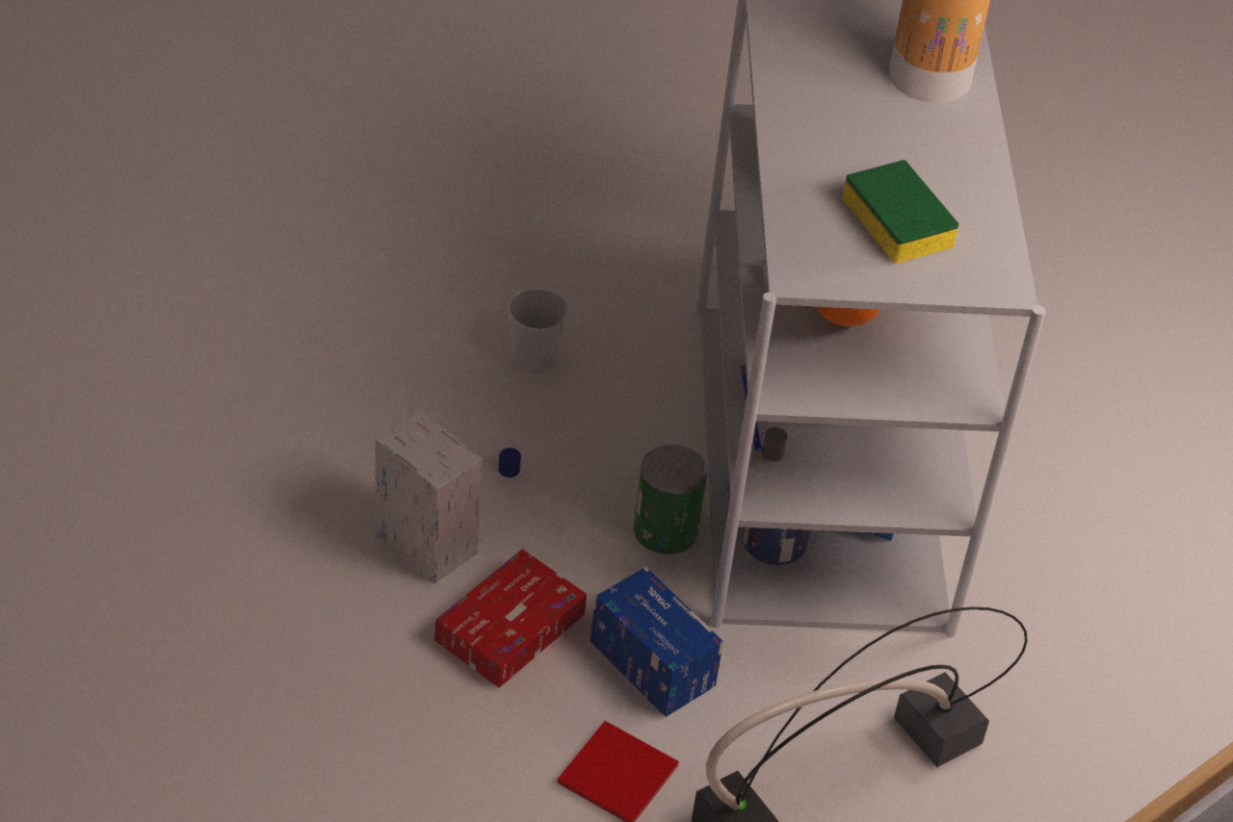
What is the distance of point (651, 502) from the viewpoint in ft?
8.920

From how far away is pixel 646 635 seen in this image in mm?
2588

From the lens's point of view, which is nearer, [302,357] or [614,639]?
[614,639]

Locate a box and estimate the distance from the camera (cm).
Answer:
(656, 641), 258.4 cm

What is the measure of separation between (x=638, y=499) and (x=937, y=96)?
55.6 cm

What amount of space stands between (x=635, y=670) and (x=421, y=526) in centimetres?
28.1

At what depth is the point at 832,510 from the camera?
2608 mm

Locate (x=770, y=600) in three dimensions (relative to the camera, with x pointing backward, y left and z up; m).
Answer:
(-2.726, -0.170, -0.210)

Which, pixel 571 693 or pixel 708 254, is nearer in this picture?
pixel 571 693

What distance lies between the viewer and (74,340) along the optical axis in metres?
2.939

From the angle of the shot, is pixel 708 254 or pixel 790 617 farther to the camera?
pixel 708 254

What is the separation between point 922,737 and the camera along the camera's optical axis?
2.596 meters

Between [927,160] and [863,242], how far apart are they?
0.152 meters

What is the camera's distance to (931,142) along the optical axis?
99.98 inches

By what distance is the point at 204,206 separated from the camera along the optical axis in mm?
3124

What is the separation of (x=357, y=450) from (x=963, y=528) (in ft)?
2.345

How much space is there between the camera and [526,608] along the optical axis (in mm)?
2655

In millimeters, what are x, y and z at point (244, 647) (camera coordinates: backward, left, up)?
(-2636, 399, -253)
